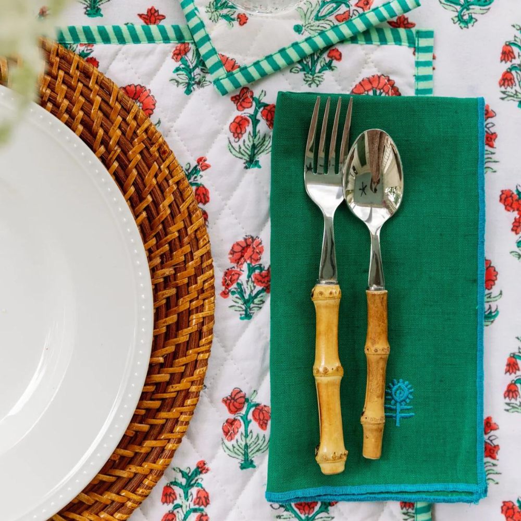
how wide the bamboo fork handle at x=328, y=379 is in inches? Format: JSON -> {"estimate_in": 0.5}
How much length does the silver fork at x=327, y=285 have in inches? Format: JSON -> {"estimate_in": 8.1}
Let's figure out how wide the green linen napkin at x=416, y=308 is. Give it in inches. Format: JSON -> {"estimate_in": 4.7}
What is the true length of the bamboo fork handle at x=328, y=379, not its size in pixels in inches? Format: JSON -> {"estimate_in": 4.1}
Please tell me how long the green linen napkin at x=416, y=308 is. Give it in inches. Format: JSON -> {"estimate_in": 9.0}
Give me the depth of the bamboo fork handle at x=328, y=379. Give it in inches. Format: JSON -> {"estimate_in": 17.8}
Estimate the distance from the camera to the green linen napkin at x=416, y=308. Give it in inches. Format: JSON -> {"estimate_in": 18.6}
